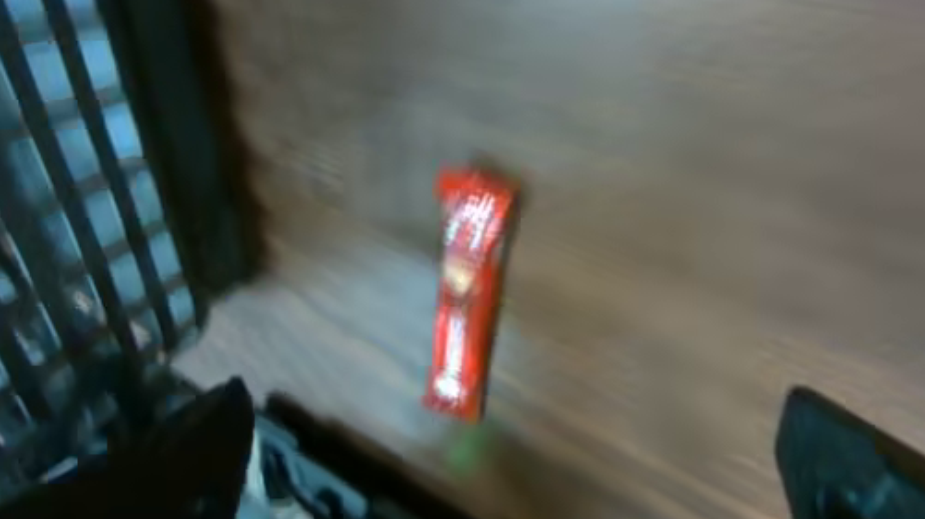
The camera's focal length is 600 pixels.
**Question:** Where's the basket near [41, 141] relative to the claw, left or right?
Options: right | left
**Answer:** left

**Question:** Where's the bar near [466, 292] relative to the claw, left or right?
Options: right | left
**Answer:** left

**Question:** How far back from the lens is the basket near [41, 141]?
Options: 0.25 metres | 0.46 metres
**Answer:** 0.25 metres

**Question:** Does the TCP fall short of the bar near [466, 292] after 0.23 metres along its heading?
Options: No | Yes
**Answer:** No

